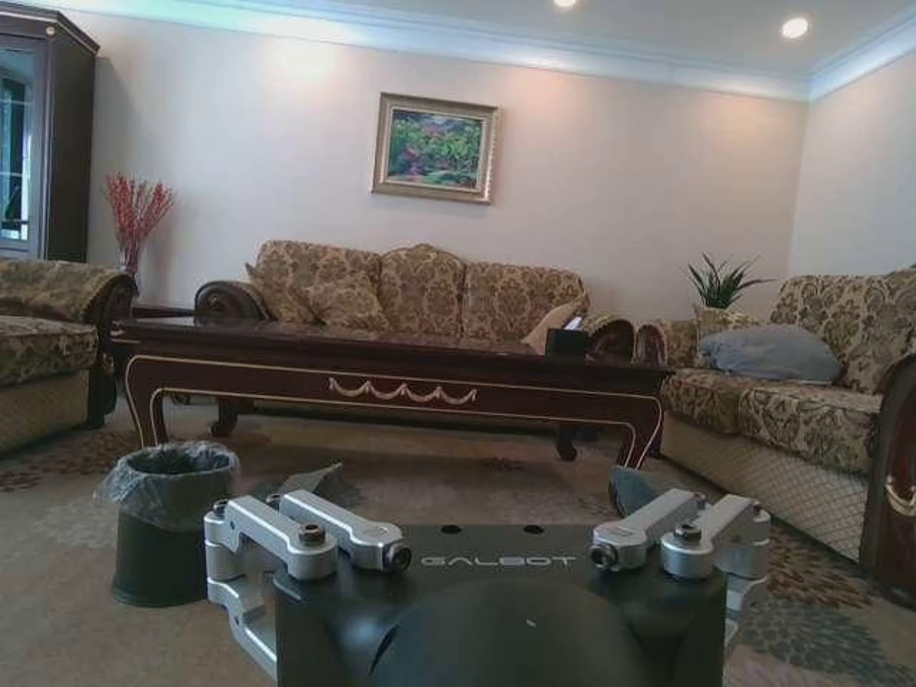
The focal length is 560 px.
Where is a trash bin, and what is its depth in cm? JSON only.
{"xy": [163, 487], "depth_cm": 105.8}
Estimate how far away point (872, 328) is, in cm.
220.3
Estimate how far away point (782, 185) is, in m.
3.91
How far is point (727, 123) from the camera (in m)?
3.86
